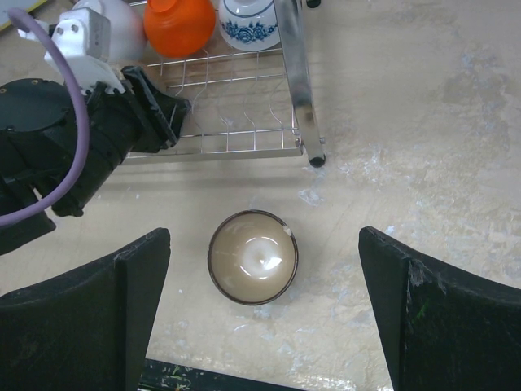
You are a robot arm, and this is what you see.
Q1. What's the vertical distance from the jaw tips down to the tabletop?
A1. Approximately 28.8 cm

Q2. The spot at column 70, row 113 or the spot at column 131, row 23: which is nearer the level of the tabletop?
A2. The spot at column 131, row 23

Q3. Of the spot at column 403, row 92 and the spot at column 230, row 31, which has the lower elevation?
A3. The spot at column 403, row 92

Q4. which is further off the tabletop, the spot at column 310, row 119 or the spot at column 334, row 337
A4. The spot at column 310, row 119

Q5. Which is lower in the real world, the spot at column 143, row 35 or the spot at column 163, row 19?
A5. The spot at column 143, row 35

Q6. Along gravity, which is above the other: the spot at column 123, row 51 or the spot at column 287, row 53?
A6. The spot at column 287, row 53

